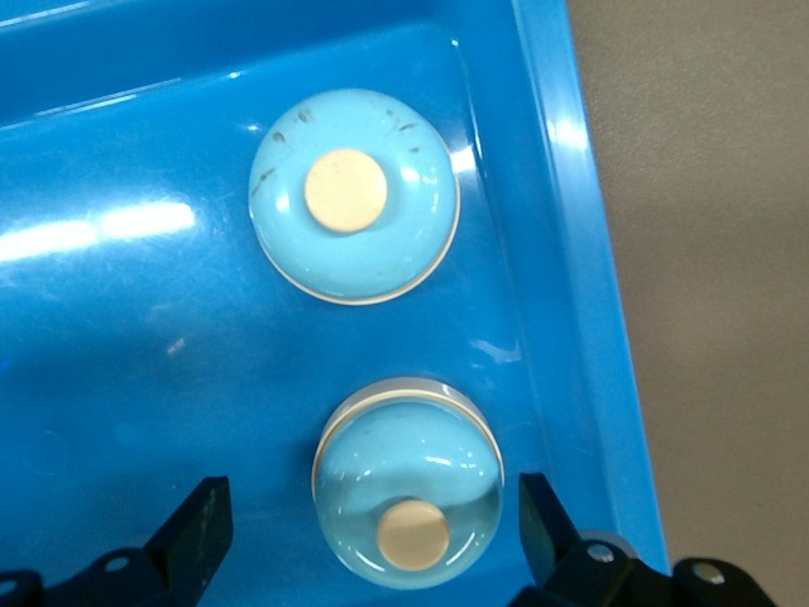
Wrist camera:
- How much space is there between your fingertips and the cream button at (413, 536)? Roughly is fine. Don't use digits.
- three centimetres
